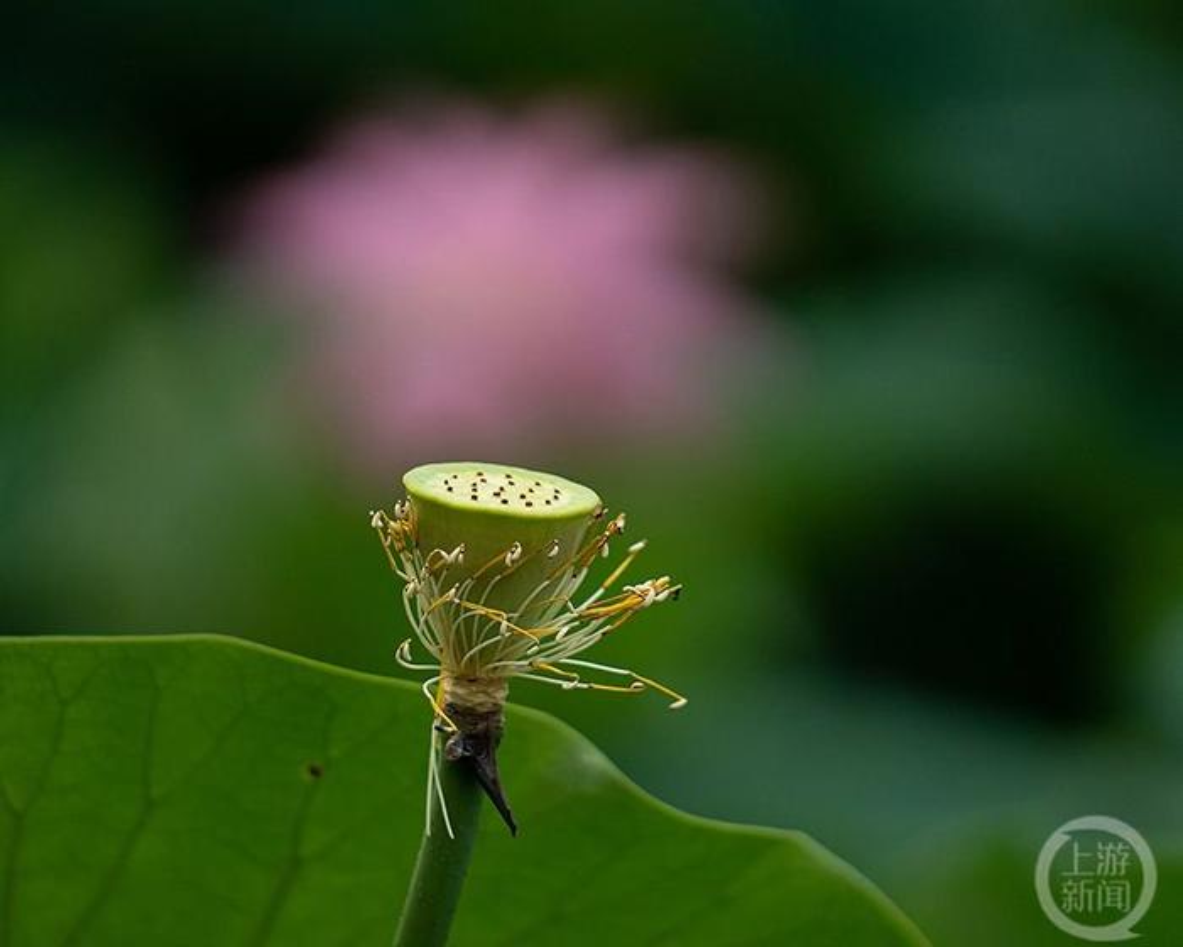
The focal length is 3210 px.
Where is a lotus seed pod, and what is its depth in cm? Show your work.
Location: (501, 526)
Opposite edges: (408, 496), (578, 550)
Apparent size = √((578 - 408)² + (550 - 496)²) = 178 px
Real size ≈ 4.1 cm
Distance = focal length · real size / apparent size = 3210 · 4.1 / 178 = 73.9 cm
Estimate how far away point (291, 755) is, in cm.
85.5
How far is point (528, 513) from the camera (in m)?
0.727
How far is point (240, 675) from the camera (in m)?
0.840
